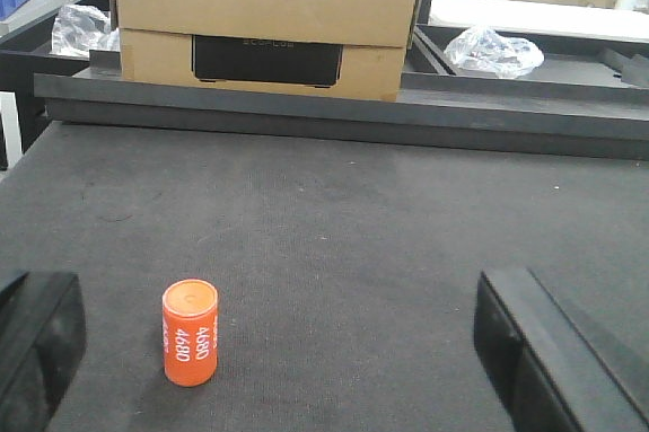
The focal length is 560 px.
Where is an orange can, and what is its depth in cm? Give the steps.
Pixel: (189, 299)
Opposite edges: (190, 279), (190, 386)
Apparent span = 386 - 279 = 107 px
Physical span ~ 9.0 cm
Distance from the camera = focal length * physical span / apparent span = 560 * 9.0 / 107 = 47.1 cm
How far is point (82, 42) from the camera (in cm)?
137.8
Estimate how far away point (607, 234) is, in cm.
75.9
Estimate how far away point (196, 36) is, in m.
0.876
